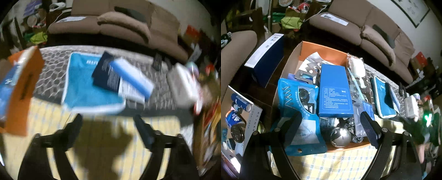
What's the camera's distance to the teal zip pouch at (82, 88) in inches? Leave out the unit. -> 9.0
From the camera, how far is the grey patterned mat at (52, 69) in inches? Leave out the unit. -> 10.5
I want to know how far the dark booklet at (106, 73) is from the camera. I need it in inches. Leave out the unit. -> 9.5
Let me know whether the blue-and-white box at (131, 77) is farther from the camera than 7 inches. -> Yes
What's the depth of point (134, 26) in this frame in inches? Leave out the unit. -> 22.2
